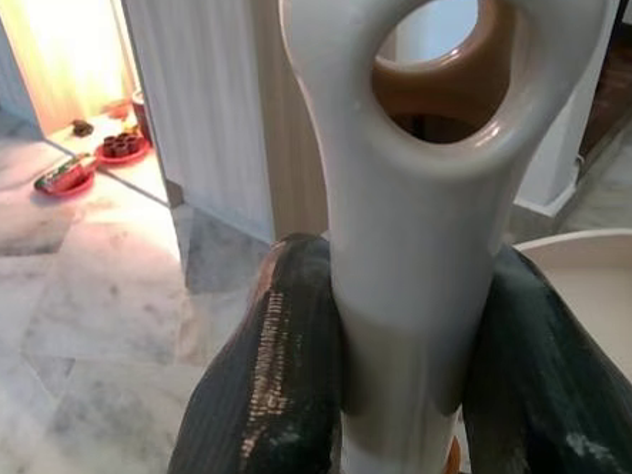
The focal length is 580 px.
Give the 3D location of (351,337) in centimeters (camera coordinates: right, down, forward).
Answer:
(0.5, 1.3, 7.6)

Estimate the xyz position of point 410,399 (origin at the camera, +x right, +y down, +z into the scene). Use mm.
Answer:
(13, 23, 81)

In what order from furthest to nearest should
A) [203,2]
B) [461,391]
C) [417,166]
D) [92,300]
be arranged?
[92,300]
[203,2]
[461,391]
[417,166]

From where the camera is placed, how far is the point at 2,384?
108.4 cm

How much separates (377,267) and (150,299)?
4.042 feet

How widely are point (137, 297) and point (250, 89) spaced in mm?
503

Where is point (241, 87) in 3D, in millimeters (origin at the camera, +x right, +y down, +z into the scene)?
(-136, -277, 1087)

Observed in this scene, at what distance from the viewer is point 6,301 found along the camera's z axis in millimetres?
1263

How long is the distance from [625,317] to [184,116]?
3.238ft

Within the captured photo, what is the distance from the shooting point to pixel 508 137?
0.058 meters

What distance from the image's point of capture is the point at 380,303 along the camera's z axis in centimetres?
6.9

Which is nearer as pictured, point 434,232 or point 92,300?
point 434,232

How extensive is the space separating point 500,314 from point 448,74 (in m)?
0.030

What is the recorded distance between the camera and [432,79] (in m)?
0.067

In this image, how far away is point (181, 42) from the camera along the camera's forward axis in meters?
1.141

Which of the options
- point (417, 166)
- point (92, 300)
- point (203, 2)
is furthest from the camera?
point (92, 300)

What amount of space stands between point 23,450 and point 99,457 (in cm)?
12.8

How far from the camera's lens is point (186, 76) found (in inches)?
46.73

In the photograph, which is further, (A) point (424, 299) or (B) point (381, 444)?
(B) point (381, 444)

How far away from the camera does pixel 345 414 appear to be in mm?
89

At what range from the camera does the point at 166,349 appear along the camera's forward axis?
1127 millimetres

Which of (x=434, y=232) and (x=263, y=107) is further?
(x=263, y=107)

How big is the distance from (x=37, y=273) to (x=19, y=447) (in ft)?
1.498
